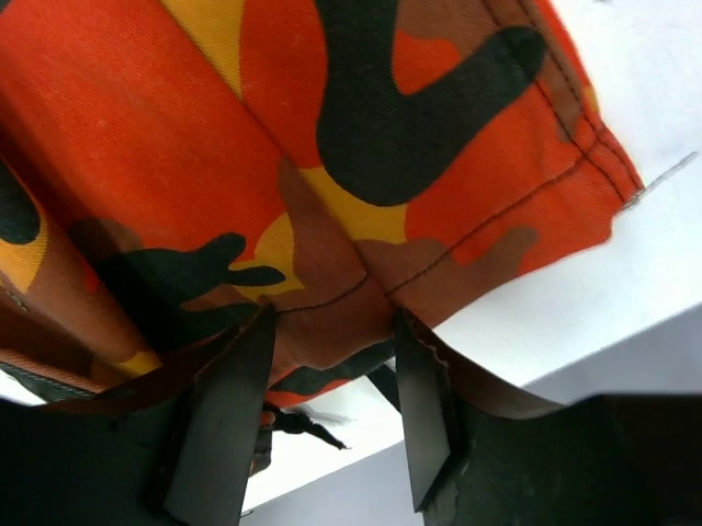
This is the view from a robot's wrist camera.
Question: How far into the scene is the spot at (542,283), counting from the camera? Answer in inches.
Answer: about 6.0 inches

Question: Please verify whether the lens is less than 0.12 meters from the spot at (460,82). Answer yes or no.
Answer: yes

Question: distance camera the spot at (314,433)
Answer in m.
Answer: about 0.201 meters

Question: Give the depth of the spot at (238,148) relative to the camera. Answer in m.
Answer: about 0.102 meters

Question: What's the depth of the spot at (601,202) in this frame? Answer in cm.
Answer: about 11.6 centimeters

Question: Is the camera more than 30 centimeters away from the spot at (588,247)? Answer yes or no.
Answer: no

